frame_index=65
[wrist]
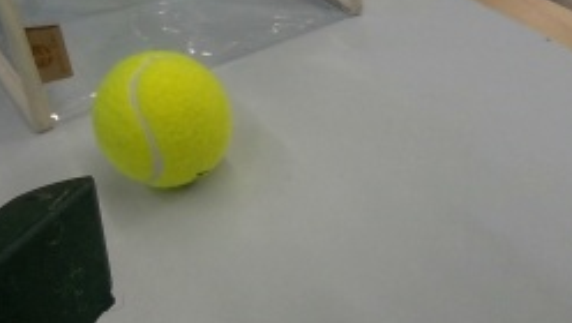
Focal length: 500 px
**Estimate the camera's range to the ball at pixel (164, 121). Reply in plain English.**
Depth: 0.224 m.

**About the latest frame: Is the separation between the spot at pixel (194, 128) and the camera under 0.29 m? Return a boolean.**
True

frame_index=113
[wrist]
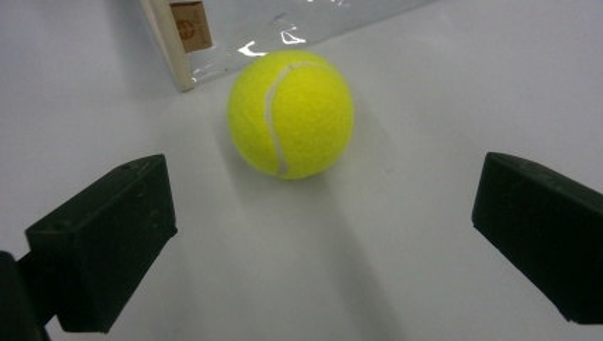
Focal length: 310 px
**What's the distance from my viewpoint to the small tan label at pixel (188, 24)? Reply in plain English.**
I'd say 0.175 m.

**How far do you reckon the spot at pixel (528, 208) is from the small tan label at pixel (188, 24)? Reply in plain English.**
It comes to 0.181 m.

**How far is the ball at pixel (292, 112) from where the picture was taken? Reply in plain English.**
0.133 m from the camera.

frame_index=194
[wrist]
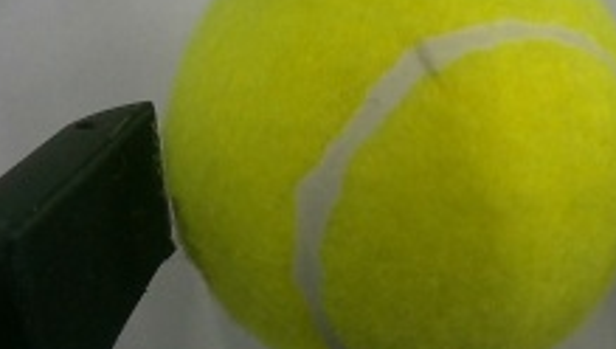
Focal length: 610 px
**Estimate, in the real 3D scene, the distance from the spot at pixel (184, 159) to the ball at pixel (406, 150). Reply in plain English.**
They're about 0.030 m apart.

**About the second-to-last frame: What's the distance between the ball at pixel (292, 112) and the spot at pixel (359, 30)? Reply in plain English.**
approx 0.140 m

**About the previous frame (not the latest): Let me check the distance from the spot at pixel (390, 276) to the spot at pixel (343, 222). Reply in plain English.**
I'd say 0.037 m.

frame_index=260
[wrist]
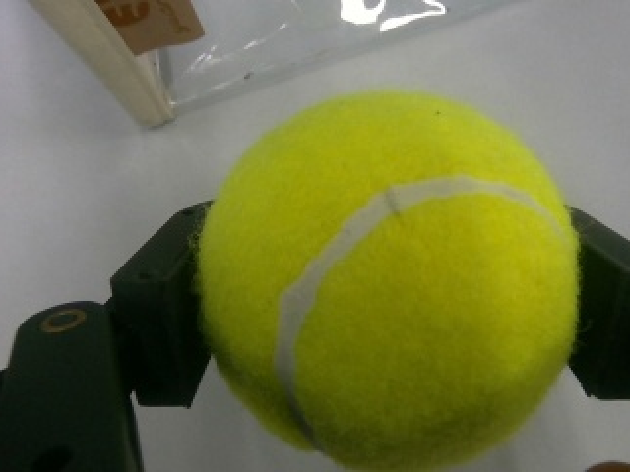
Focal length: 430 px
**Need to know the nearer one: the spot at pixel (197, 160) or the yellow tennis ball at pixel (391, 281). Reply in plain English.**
The yellow tennis ball at pixel (391, 281), I think.

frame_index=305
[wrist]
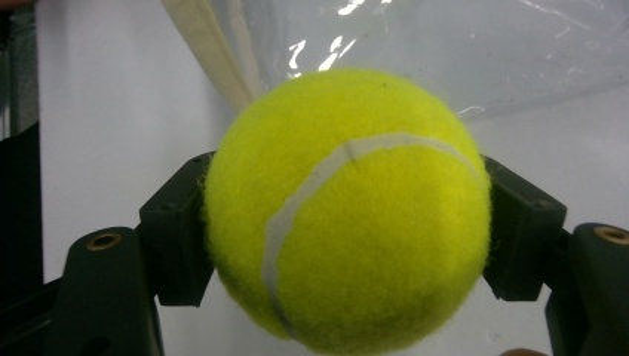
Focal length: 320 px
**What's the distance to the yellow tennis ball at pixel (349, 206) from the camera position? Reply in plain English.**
The yellow tennis ball at pixel (349, 206) sits about 0.059 m away.

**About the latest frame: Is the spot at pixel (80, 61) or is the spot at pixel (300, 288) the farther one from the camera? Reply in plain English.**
It would be the spot at pixel (80, 61).

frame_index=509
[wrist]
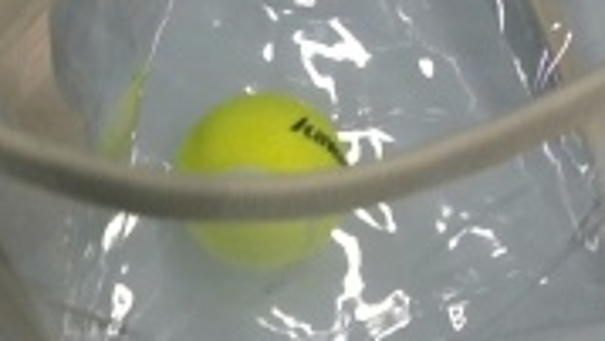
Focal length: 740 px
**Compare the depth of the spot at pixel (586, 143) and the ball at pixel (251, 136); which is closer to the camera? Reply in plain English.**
The ball at pixel (251, 136) is in front.

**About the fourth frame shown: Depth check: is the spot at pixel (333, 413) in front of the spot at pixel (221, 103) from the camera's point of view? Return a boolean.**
True

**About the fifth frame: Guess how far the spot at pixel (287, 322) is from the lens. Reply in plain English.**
It's 0.065 m away.

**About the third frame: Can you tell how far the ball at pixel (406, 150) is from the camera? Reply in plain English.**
Roughly 0.058 m.

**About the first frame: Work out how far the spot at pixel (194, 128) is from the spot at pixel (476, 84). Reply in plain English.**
0.201 m or so.

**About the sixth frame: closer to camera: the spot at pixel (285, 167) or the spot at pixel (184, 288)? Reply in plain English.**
the spot at pixel (285, 167)

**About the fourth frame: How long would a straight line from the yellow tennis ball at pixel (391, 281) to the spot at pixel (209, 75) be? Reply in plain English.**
Around 0.103 m.

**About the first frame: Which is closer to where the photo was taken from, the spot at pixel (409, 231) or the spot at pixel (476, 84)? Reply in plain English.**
The spot at pixel (409, 231), I think.

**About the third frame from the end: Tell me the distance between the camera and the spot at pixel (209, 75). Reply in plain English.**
The depth is 0.134 m.

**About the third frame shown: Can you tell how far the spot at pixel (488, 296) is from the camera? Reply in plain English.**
0.061 m from the camera.

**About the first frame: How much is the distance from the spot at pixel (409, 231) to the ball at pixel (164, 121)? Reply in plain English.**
Straight line: 0.127 m.

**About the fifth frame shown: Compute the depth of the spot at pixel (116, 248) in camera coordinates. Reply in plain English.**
I'd estimate 0.068 m.

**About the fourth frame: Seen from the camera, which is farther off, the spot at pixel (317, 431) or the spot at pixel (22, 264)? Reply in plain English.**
It would be the spot at pixel (22, 264).

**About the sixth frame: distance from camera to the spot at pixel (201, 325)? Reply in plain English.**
0.302 m.

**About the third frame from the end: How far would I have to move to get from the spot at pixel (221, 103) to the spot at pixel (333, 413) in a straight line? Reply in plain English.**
0.101 m or so.

